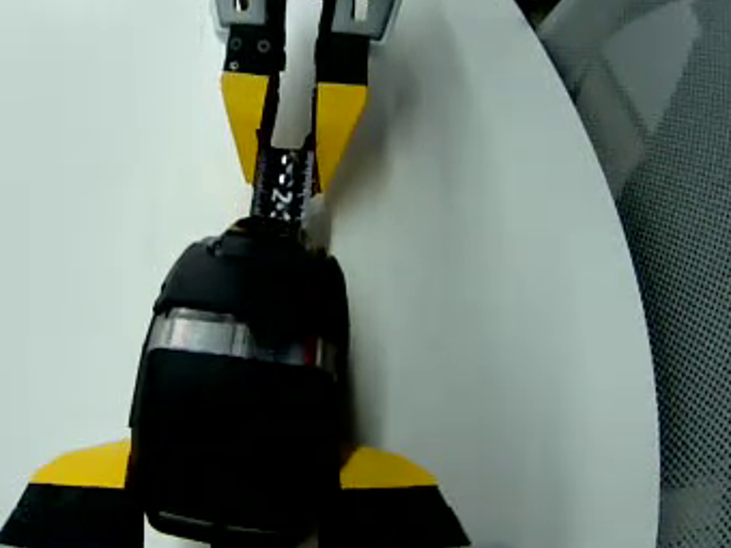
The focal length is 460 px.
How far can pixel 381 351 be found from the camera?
18.2 cm

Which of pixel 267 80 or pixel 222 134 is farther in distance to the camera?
pixel 222 134

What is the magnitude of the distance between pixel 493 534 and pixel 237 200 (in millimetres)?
185

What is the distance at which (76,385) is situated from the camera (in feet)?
0.489

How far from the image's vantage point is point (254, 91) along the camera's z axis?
169 millimetres

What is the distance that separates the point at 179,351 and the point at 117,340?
101 millimetres

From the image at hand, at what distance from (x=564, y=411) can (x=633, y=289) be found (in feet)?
0.288

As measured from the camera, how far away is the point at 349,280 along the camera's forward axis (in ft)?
0.641

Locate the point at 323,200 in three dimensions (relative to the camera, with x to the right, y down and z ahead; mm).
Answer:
(-19, -34, 212)

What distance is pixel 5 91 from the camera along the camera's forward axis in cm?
21.6

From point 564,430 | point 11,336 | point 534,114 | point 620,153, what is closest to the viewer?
point 11,336

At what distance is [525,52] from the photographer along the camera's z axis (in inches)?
12.48

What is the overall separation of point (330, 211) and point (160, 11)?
0.735 feet

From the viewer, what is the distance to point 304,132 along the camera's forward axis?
0.233 m

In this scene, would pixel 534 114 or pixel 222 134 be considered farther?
pixel 534 114

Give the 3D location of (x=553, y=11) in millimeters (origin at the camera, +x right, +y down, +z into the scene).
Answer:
(185, -223, 337)

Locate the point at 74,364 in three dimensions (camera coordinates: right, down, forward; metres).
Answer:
(-0.114, 0.039, 0.153)

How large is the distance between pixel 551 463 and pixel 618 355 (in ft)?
0.220

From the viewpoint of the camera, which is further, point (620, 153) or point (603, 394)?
point (620, 153)

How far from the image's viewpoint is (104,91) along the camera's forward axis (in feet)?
0.741

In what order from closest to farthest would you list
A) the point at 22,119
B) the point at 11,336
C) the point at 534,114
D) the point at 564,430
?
1. the point at 11,336
2. the point at 564,430
3. the point at 22,119
4. the point at 534,114

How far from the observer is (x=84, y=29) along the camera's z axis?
0.257m

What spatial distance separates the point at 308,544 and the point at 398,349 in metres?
0.084
